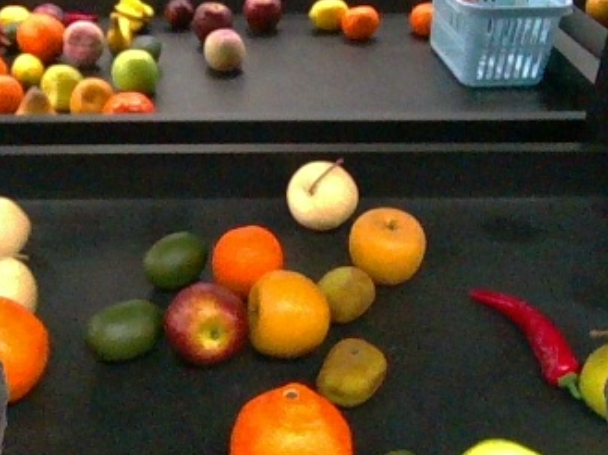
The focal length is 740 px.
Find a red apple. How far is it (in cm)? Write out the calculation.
Location: (206, 322)
Endpoints: (206, 282), (206, 365)
Size in pixels = 365 - 282 = 83 px
Actual size: about 7.9 cm
Depth = focal length * actual size / size in pixels = 740 * 7.9 / 83 = 70.4 cm
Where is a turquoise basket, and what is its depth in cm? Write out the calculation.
Location: (496, 37)
Endpoints: (432, 12), (571, 6)
Size in pixels = sqrt((571 - 432)^2 + (12 - 6)^2) = 139 px
Actual size: about 26.5 cm
Depth = focal length * actual size / size in pixels = 740 * 26.5 / 139 = 141.1 cm
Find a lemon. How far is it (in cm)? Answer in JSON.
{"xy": [328, 10], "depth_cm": 160.5}
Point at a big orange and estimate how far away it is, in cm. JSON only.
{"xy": [291, 448], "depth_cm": 54.3}
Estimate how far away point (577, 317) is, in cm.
78.0
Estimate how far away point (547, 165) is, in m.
0.98
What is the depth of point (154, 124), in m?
1.06
